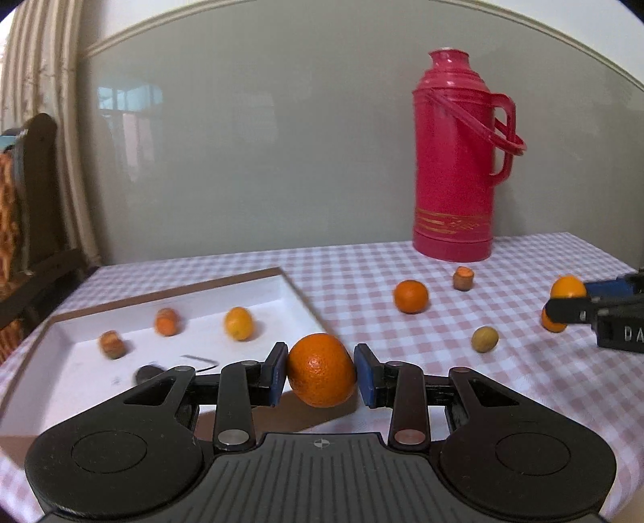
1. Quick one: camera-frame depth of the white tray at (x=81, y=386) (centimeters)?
22.6 centimeters
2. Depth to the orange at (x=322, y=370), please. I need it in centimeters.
13.1 centimeters
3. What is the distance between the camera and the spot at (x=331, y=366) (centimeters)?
13.2 centimeters
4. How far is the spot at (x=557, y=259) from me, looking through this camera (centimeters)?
45.1 centimeters
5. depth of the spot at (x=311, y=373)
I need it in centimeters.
13.1 centimeters
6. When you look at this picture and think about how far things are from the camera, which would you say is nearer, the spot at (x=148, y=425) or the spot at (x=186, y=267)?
the spot at (x=148, y=425)
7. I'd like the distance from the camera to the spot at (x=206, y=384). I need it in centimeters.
9.0 centimeters
